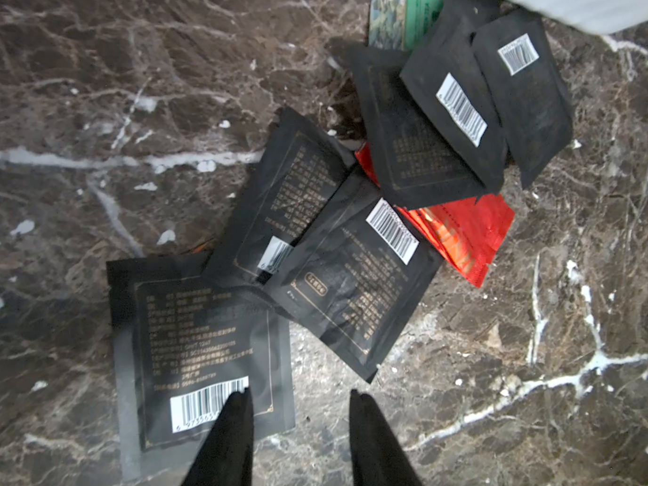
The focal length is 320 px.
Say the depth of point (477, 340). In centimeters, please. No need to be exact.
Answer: 21 cm
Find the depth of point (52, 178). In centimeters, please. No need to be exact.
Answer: 13 cm
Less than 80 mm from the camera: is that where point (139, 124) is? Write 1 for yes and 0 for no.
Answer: 0
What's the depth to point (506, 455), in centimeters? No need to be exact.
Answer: 22 cm
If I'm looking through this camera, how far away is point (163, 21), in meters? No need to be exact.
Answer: 0.13 m
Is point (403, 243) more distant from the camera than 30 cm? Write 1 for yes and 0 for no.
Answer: 0
